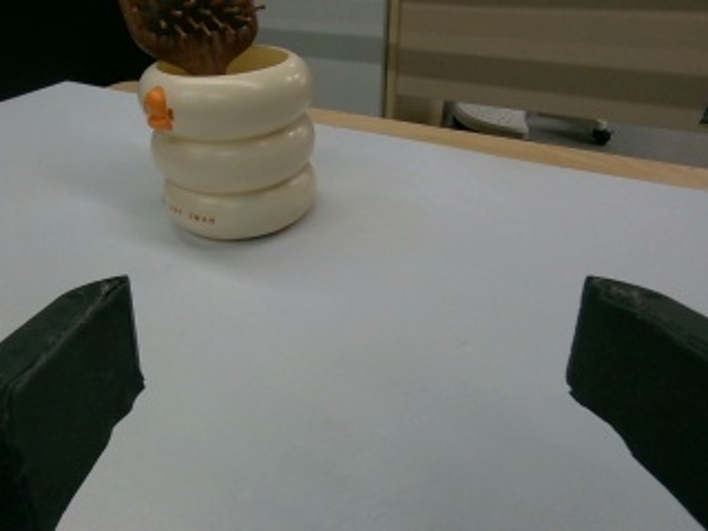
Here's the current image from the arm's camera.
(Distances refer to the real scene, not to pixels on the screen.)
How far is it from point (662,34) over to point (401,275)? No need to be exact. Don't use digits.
one thousand two hundred thirty-five millimetres
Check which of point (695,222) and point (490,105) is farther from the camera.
point (490,105)
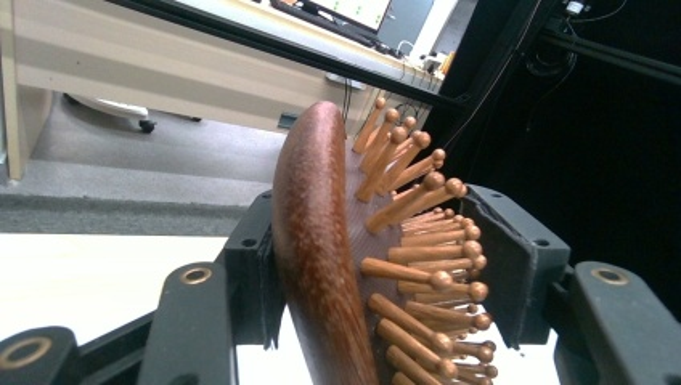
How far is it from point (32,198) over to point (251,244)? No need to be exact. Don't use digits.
one thousand three hundred forty-nine millimetres
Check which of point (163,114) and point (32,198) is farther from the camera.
point (163,114)
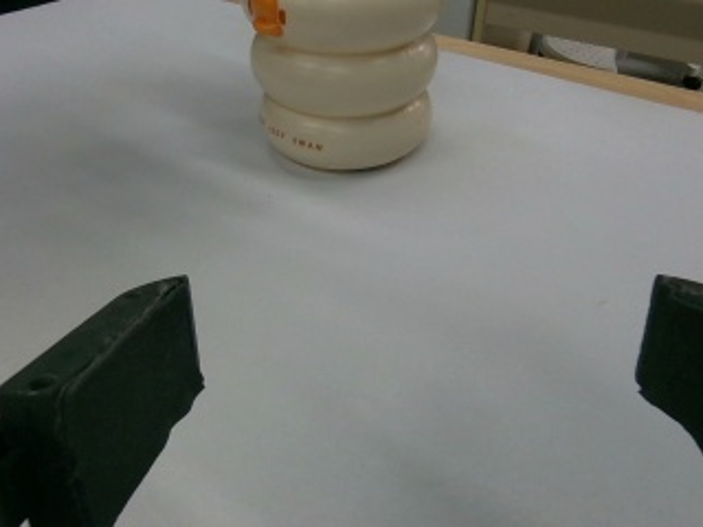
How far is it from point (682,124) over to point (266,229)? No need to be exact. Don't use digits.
two hundred eighty-nine millimetres
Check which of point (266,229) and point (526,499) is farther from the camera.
point (266,229)
